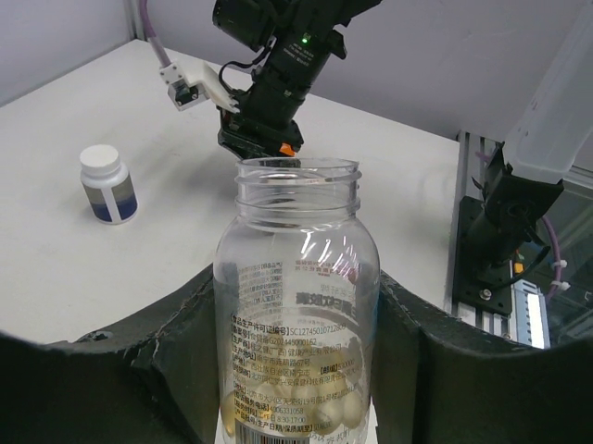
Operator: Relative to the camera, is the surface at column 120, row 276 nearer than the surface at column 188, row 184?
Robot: Yes
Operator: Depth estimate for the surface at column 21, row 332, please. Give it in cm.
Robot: 34.1 centimeters from the camera.
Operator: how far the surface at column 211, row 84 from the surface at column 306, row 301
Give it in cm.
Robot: approx 34.7 centimeters
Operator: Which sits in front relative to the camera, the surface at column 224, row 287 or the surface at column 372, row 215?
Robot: It's the surface at column 224, row 287.
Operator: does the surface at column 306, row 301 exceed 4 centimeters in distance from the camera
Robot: Yes
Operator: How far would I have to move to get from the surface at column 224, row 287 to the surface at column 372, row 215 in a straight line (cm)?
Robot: Straight line: 43.2 centimeters.
